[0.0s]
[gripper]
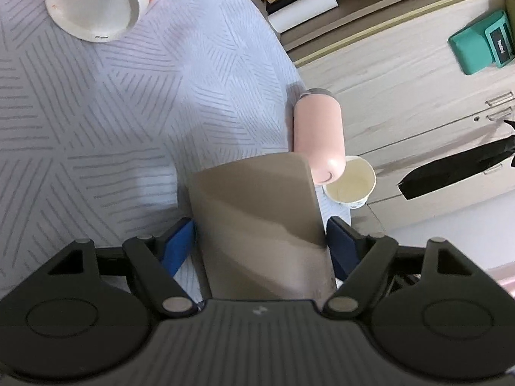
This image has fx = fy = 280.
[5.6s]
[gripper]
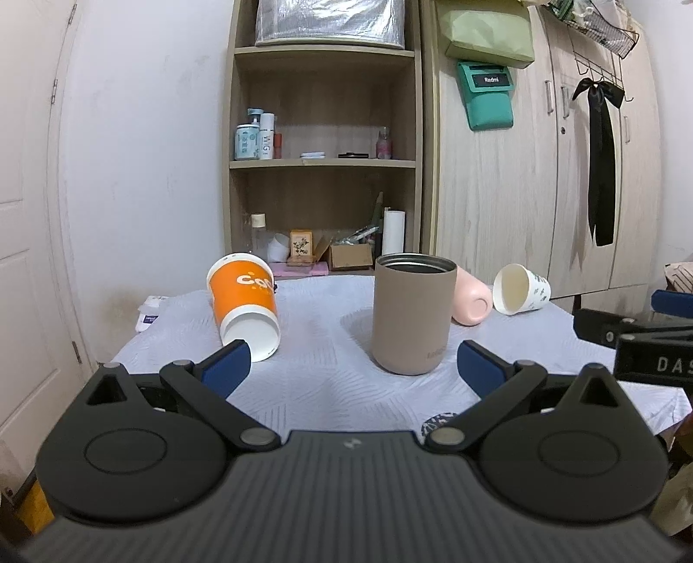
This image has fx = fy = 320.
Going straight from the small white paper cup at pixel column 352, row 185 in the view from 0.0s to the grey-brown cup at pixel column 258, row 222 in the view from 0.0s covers 11.1 in.
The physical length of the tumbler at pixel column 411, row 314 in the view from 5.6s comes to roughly 4.7 in.
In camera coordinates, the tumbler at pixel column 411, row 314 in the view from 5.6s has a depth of 10.8 in.
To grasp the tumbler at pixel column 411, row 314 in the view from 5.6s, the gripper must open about 2.8 in.
